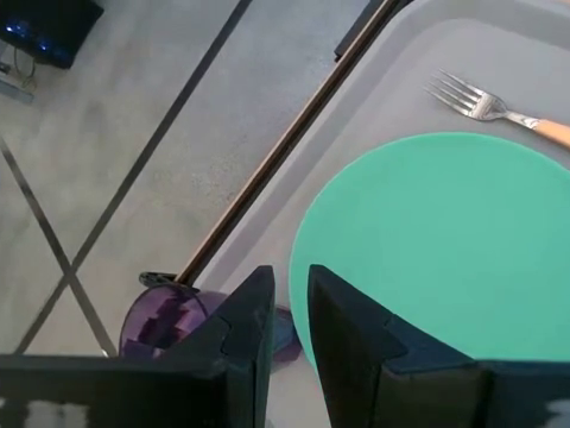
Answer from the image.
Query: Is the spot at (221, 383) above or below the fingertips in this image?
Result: below
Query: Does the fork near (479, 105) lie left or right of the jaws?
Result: right
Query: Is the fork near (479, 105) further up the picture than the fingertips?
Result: yes
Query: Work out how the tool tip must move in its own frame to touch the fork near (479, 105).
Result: 18.7 centimeters to the right; 3.4 centimeters up; 24.9 centimeters forward
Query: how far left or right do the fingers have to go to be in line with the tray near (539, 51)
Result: 22.8 centimeters to the right
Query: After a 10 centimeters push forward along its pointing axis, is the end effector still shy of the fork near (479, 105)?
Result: yes
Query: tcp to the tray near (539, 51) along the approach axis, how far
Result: around 24.7 centimeters
